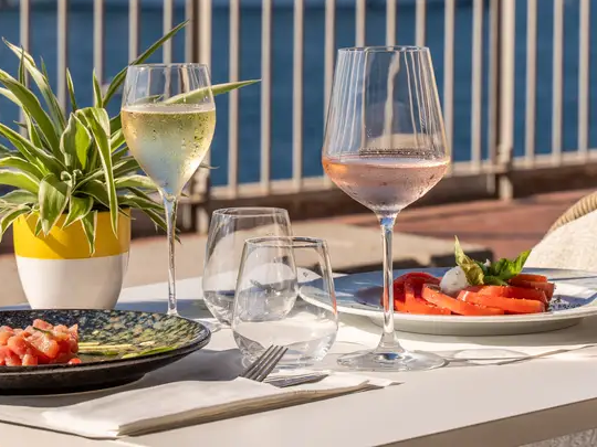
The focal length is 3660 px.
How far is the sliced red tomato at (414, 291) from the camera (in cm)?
298.5
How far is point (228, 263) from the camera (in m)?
2.91
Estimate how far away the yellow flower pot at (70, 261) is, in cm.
303.6
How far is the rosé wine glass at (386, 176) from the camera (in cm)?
278.4
